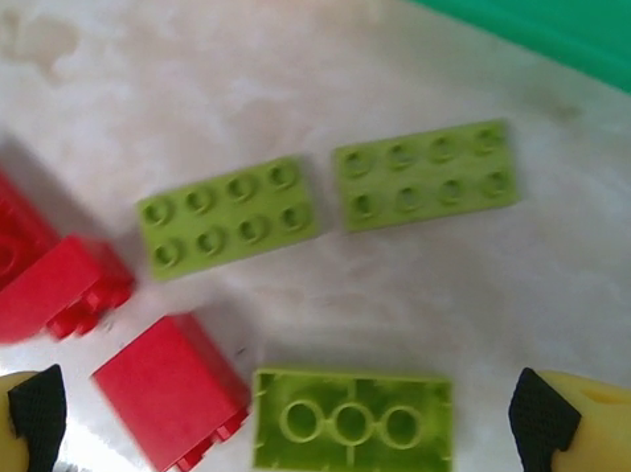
If you guide a person facing the camera toward the red brick seen at 173,388 by clock directions, with 12 straight ahead, is it closer to 3 o'clock or 9 o'clock?
1) 9 o'clock
2) 3 o'clock
-> 2
If the image is turned a quarter turn clockwise, does the upturned lime brick seen at 352,423 end up higher or lower than the red brick seen at 173,388?
1) higher
2) lower
-> 2
